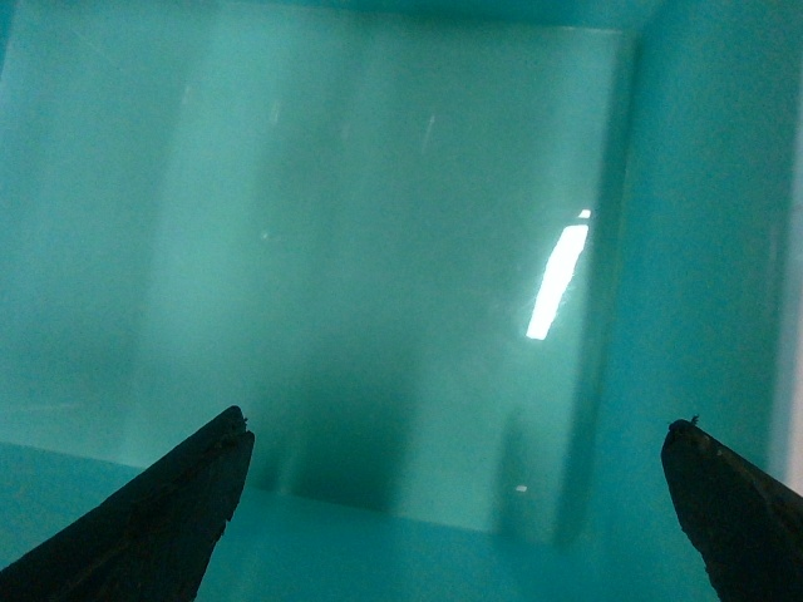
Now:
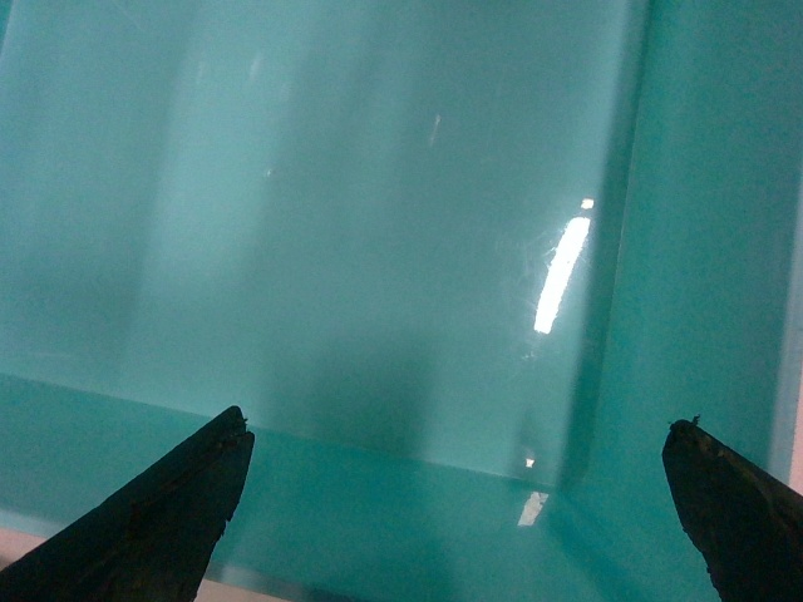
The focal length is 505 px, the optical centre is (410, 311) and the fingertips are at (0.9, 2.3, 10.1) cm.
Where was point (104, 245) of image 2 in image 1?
[103, 306]
